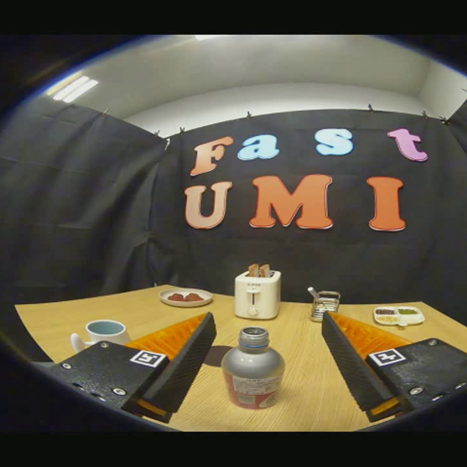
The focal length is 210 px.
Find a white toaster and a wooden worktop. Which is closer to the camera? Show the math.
White toaster: at (257, 294), depth ≈ 59.6 cm
Wooden worktop: at (309, 390), depth ≈ 25.4 cm
Compare the depths: 25.4 < 59.6
Closer: wooden worktop
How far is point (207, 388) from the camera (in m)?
0.25
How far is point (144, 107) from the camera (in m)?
1.57
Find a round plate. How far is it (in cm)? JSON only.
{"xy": [186, 297], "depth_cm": 81.4}
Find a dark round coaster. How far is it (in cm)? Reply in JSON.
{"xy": [216, 356], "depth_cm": 37.2}
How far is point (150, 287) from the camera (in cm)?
109.1
